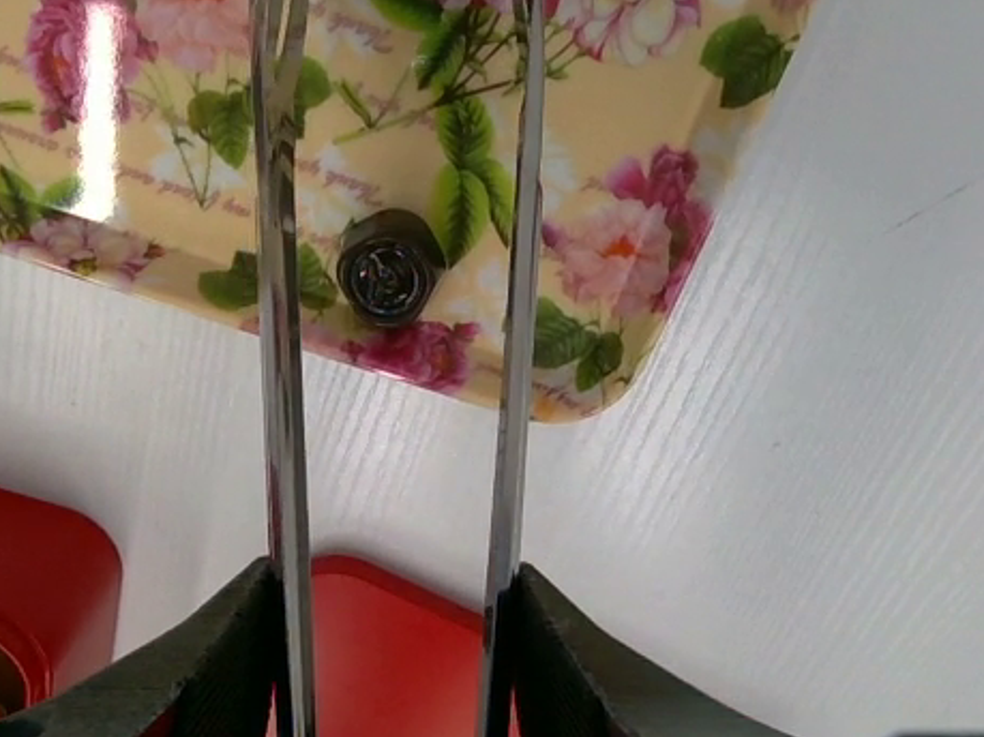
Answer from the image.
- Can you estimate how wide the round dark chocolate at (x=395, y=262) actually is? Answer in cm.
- 2.7cm
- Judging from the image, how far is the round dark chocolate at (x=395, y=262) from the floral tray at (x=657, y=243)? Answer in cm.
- 6.5cm
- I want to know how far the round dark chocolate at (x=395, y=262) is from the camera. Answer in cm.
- 20.8cm
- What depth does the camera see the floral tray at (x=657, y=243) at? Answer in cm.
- 20.9cm
